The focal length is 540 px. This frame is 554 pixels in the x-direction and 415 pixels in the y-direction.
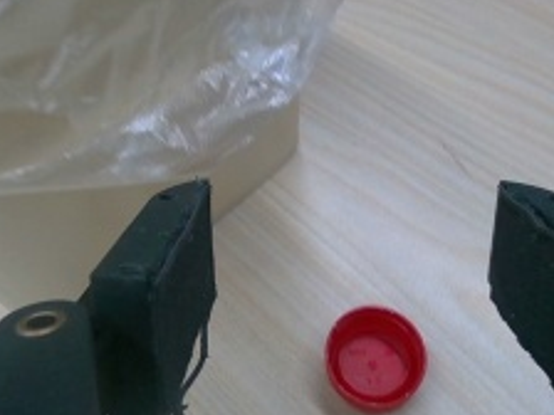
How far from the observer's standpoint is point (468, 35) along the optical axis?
0.28 meters

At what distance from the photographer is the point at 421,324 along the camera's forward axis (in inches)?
7.49

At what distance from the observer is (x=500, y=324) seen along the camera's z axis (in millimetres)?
188

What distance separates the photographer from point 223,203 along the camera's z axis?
21.7cm

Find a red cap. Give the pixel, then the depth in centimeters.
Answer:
(377, 359), 18.2 centimeters

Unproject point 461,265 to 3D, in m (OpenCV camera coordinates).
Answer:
(0.071, 0.022, 0.203)

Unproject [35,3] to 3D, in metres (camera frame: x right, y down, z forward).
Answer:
(-0.049, -0.041, 0.109)

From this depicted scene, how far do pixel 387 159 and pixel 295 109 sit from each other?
1.85 inches

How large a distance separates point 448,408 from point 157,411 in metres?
0.13

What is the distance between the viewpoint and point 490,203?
8.63 inches

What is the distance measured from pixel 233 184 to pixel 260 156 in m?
0.02

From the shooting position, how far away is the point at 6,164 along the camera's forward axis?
129mm

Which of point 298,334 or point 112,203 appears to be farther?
point 298,334

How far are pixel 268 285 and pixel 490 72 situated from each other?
0.531 feet

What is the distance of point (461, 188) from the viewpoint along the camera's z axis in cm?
22.4

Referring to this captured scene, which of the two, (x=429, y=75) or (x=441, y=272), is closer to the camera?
(x=441, y=272)

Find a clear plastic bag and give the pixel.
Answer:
[90, 23]

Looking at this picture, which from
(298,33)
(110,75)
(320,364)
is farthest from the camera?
(320,364)

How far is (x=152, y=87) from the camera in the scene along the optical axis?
0.14 metres
